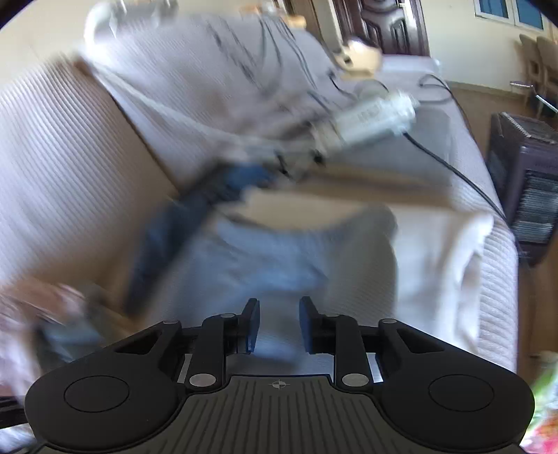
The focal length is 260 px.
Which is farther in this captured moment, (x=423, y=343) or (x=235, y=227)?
(x=235, y=227)

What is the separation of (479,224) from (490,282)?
80 mm

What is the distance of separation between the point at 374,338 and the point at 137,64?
724 millimetres

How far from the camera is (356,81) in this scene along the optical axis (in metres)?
1.084

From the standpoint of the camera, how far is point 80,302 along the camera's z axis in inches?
10.88

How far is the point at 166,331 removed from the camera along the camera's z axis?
7.9 centimetres

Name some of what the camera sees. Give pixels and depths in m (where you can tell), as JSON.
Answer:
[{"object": "dark heater", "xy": [530, 182]}, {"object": "white cloth", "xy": [450, 265], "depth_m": 0.197}]

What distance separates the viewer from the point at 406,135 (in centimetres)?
37.5

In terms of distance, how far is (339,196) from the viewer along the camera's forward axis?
0.395 meters

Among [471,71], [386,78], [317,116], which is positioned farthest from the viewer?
[471,71]

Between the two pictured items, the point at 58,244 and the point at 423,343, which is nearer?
the point at 423,343

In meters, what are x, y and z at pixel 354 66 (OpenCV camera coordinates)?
(0.383, -0.907, 1.087)

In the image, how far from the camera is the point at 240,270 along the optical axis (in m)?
0.258

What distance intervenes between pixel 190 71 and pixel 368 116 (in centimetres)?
52.6

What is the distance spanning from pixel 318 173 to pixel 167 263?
28.2 cm

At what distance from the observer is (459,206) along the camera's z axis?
0.318 m

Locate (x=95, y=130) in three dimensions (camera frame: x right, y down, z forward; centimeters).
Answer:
(-37.0, -22.3, 38.8)

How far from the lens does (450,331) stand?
174mm
